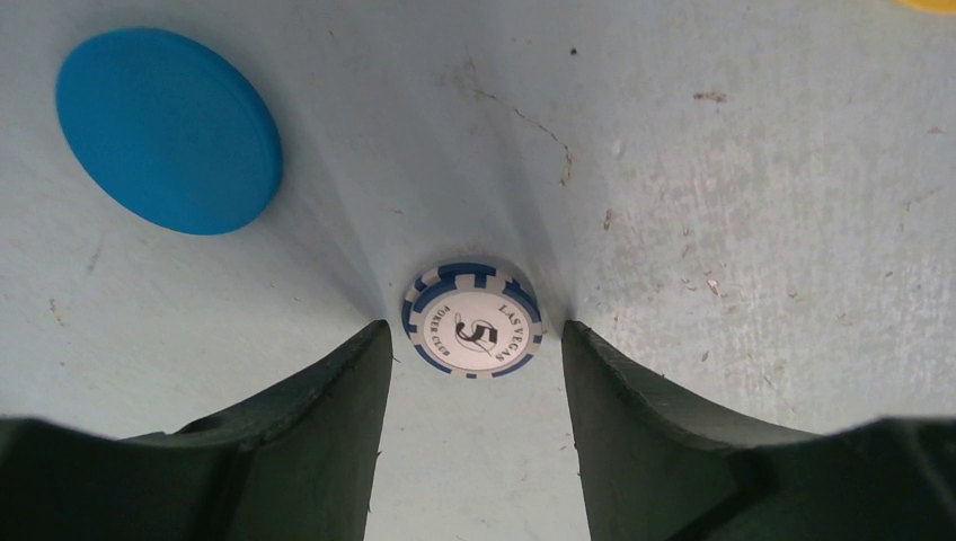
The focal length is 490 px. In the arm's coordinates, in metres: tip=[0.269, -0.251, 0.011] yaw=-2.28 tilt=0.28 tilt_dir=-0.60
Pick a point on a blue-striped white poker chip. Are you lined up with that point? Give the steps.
Blue-striped white poker chip: pixel (476, 331)
Where the gripper would land: (475, 330)
Error right in the picture ~ 0.000 m
Error up in the picture ~ 0.004 m
Picture right, in the arm's axes = (cos(yaw), sin(yaw)) = (cos(-2.28), sin(-2.28)) = (-0.651, -0.759)
Picture up, in the arm's axes = (-sin(yaw), cos(yaw)) = (0.759, -0.651)
Move = error right * picture right + error up * picture up = 0.000 * (-0.651, -0.759) + 0.004 * (0.759, -0.651) = (0.003, -0.003) m
Target = tip + move = (0.269, -0.251) + (0.003, -0.003) = (0.272, -0.254) m
Length of the move = sqrt(0.003**2 + (-0.003)**2) = 0.004 m
Lined up (within 0.02 m)? 0.004 < 0.02, so yes
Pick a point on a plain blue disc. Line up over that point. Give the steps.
Plain blue disc: pixel (167, 124)
Where the gripper would land: (475, 330)
Error right in the picture ~ -0.072 m
Error up in the picture ~ 0.064 m
Picture right, in the arm's axes = (cos(yaw), sin(yaw)) = (cos(-2.28), sin(-2.28)) = (-0.651, -0.759)
Picture up, in the arm's axes = (-sin(yaw), cos(yaw)) = (0.759, -0.651)
Move = error right * picture right + error up * picture up = -0.072 * (-0.651, -0.759) + 0.064 * (0.759, -0.651) = (0.095, 0.013) m
Target = tip + move = (0.269, -0.251) + (0.095, 0.013) = (0.364, -0.238) m
Length of the move = sqrt(0.095**2 + 0.013**2) = 0.096 m
Lined up before the move (within 0.02 m)? 0.096 >= 0.02, so no
